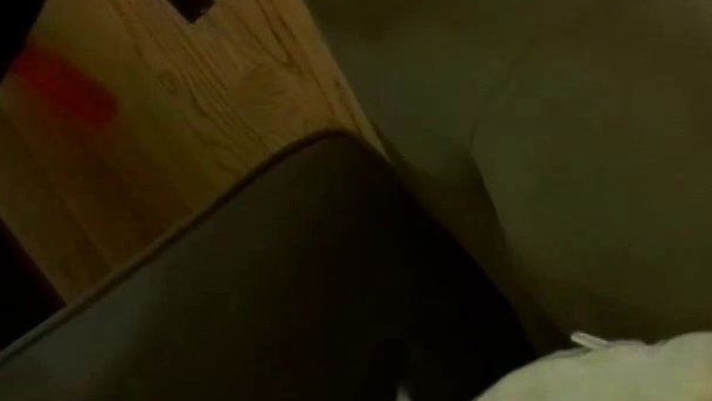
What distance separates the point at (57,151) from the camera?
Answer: Somewhere near 1123 millimeters.
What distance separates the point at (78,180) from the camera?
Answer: Somewhere near 1102 millimeters.
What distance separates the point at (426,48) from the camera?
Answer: Somewhere near 294 millimeters.
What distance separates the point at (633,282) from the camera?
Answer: Somewhere near 250 millimeters.
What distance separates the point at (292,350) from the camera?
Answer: Somewhere near 516 millimeters.
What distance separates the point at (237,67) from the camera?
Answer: Somewhere near 1098 millimeters.
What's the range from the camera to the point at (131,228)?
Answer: 1065 millimeters or so.
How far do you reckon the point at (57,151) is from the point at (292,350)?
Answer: 702 millimeters
